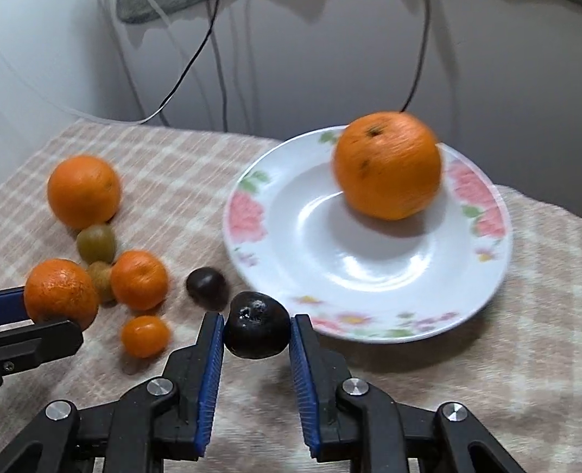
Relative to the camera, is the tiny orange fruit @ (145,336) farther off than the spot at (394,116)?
nope
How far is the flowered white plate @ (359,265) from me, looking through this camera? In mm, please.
~199 mm
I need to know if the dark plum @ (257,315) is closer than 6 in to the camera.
yep
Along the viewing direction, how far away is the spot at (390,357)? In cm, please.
~16.3 cm
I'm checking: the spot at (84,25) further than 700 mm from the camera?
nope
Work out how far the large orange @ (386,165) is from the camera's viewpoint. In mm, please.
~182 mm
